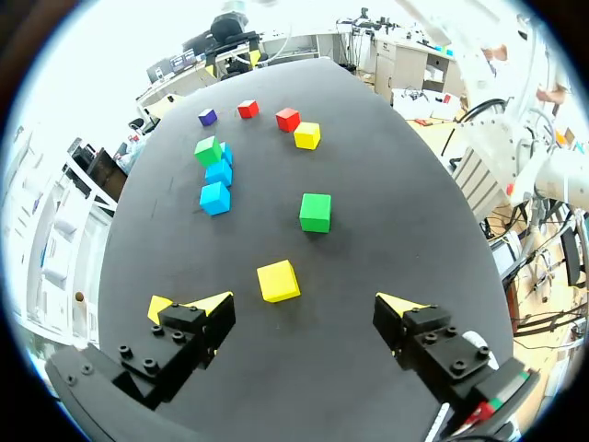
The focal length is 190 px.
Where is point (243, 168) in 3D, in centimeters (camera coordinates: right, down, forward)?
(-9.2, -8.7, 28.0)

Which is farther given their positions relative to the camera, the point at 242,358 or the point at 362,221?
the point at 362,221

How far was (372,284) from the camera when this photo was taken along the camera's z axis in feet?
0.589

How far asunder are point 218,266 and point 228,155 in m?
0.177

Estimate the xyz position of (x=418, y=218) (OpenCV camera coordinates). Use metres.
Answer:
(0.140, -0.008, 0.206)

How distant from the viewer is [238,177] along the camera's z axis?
0.273 metres

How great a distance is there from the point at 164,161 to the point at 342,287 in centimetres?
44.4

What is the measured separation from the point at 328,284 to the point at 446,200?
0.650 ft

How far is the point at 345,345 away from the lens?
15.5cm

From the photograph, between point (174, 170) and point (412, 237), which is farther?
point (174, 170)

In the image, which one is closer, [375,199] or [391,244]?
[391,244]

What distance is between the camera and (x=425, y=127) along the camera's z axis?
1418mm

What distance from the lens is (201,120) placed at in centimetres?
36.6

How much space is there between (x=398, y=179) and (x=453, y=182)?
0.098 meters

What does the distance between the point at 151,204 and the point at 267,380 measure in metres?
0.343

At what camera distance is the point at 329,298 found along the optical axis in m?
0.179

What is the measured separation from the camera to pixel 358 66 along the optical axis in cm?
179.7

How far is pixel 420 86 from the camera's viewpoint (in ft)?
4.477

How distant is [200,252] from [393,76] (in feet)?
6.825

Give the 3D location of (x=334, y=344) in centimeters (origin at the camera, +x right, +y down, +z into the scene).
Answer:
(2.9, 11.3, 15.7)

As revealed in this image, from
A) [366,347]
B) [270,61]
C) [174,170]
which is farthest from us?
[270,61]

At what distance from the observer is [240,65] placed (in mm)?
1615

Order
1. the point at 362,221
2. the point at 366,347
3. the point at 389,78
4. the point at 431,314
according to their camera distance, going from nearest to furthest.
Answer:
1. the point at 431,314
2. the point at 366,347
3. the point at 362,221
4. the point at 389,78
